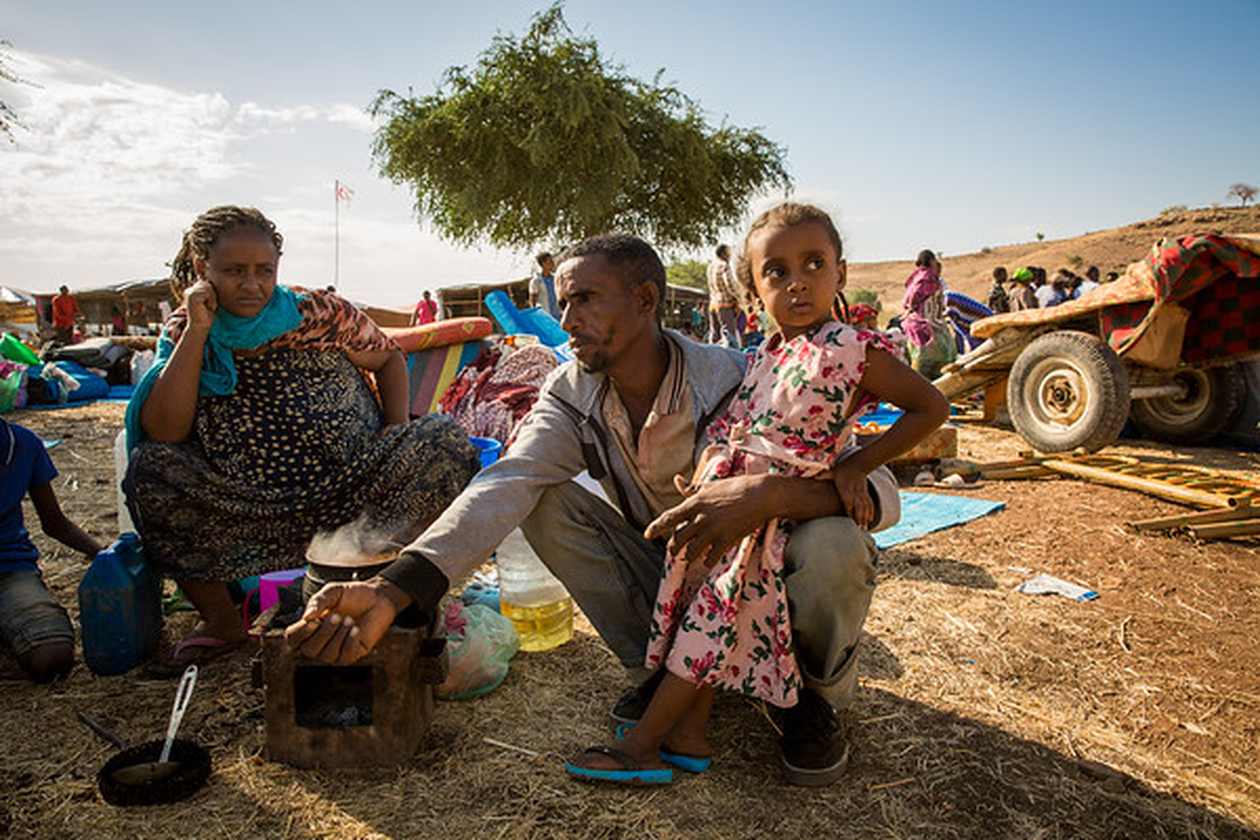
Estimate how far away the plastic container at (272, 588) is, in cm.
236.3
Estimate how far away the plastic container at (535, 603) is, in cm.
268.6
